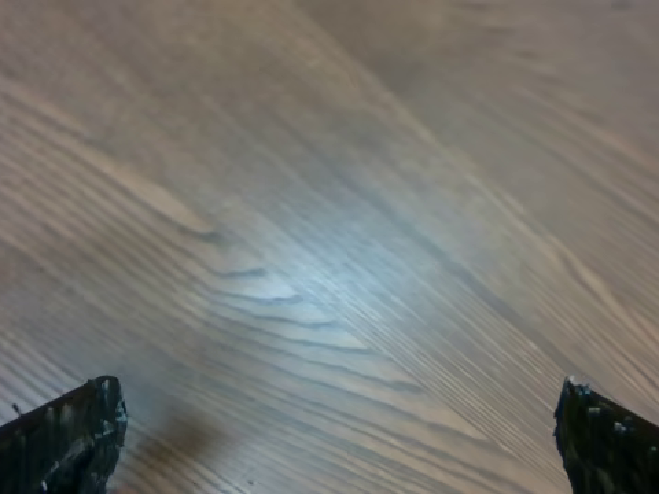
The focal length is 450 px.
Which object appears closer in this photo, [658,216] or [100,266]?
[100,266]

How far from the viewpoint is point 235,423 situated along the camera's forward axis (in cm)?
28.9

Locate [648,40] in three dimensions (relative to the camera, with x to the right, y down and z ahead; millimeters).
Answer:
(301, -195, 404)

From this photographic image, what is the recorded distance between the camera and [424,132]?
0.34m

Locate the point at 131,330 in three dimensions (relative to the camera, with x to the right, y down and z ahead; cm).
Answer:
(-12.2, 5.1, 28.0)

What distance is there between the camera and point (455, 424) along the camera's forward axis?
323mm

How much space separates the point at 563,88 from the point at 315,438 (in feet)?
1.14

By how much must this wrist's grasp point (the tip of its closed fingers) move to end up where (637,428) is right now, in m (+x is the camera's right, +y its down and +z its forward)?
(0.047, -0.004, -0.025)

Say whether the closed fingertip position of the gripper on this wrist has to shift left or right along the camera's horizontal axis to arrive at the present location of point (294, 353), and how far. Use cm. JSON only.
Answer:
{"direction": "left", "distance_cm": 2.6}

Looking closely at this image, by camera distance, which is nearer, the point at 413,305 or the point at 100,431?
the point at 100,431

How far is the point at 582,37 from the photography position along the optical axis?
386 millimetres

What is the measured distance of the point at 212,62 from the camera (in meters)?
0.31

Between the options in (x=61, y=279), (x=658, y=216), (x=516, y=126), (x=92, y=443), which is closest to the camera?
(x=92, y=443)

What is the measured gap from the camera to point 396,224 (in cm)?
32.7

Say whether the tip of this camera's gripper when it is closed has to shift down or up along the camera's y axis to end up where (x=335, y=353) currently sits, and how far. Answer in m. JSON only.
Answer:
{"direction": "down", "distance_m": 0.039}

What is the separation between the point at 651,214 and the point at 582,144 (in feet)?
0.30

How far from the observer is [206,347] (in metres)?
0.29

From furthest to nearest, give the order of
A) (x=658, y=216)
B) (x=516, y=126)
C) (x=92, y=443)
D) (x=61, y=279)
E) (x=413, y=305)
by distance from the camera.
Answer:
(x=658, y=216), (x=516, y=126), (x=413, y=305), (x=61, y=279), (x=92, y=443)

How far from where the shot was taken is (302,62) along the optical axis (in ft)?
1.06

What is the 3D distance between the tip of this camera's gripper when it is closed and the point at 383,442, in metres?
0.24

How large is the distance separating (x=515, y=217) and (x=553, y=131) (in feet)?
0.28

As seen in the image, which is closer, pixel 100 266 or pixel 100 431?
pixel 100 431

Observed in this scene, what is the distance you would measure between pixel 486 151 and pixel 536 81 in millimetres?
83

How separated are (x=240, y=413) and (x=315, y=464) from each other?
61mm

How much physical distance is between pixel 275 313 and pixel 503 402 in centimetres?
18.7

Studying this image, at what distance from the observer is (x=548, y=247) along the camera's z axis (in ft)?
1.17

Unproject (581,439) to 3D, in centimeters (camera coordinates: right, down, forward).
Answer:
(4.9, 3.8, 8.4)
